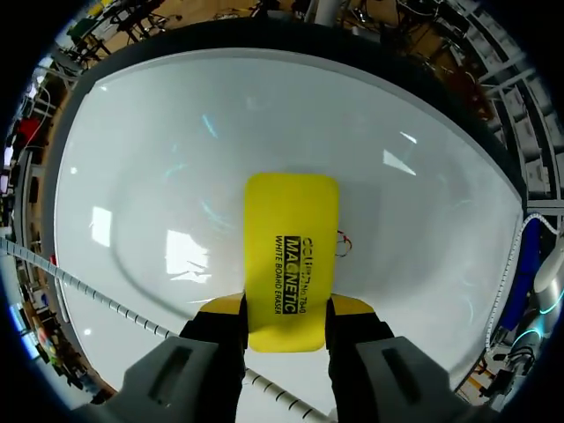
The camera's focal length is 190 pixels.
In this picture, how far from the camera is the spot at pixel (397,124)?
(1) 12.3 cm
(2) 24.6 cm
(1) 12.3 cm

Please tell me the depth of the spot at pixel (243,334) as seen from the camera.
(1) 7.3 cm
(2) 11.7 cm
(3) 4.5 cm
(1) 7.3 cm

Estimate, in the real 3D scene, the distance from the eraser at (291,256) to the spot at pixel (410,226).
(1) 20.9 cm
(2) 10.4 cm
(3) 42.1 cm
(2) 10.4 cm

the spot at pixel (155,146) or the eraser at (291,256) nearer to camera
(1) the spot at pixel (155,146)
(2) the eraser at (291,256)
(2) the eraser at (291,256)

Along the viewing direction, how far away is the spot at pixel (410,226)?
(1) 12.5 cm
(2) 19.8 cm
(1) 12.5 cm

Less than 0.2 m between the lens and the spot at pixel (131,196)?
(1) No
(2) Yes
(2) Yes

